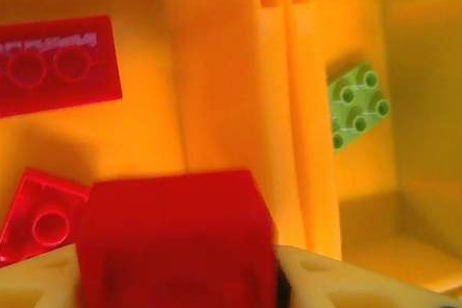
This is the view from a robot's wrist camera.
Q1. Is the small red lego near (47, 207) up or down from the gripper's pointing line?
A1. down

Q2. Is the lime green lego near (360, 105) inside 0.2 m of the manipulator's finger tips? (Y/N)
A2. Y

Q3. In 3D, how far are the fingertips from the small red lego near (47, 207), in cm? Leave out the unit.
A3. 7.5

